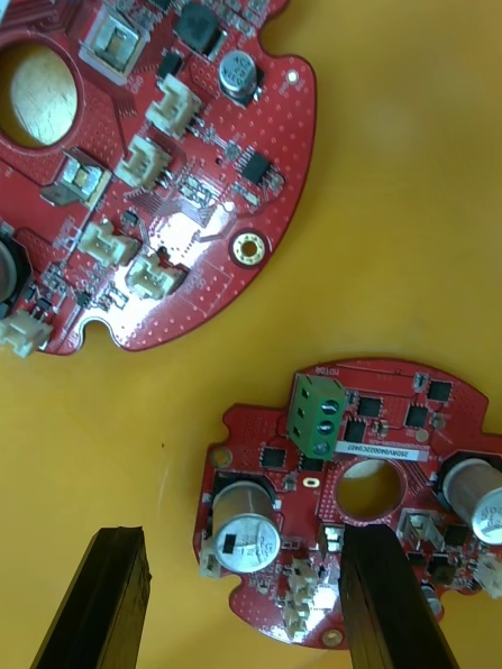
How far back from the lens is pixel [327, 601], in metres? About 0.127 metres
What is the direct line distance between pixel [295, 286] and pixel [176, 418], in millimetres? About 47 millimetres
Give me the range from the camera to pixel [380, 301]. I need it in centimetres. About 10.9 centimetres
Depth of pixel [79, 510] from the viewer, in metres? About 0.128 metres
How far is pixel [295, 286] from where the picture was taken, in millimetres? About 106 millimetres
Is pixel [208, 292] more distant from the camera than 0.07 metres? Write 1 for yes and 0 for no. 1
